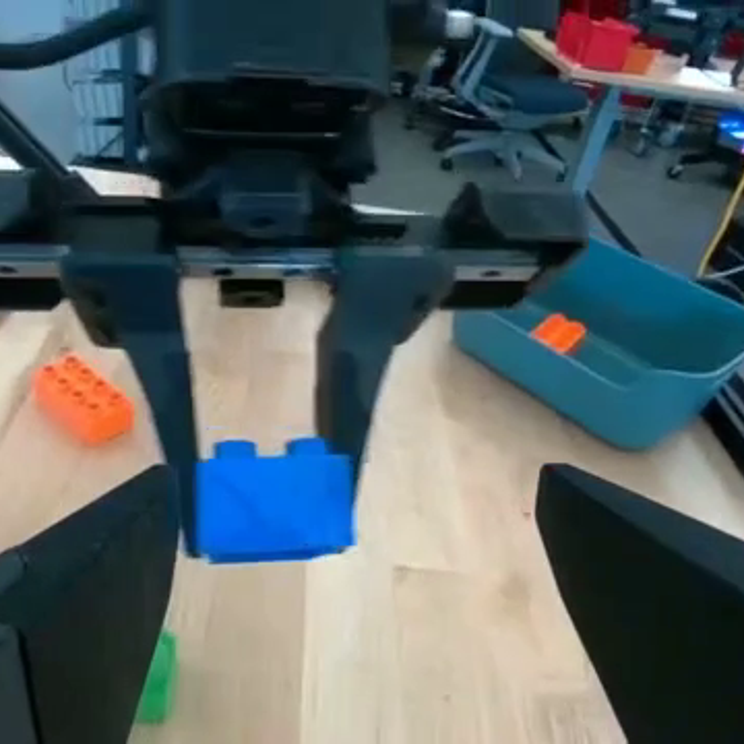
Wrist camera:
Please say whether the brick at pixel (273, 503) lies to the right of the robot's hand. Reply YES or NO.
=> NO
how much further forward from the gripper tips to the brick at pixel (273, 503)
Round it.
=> Around 4 centimeters forward.
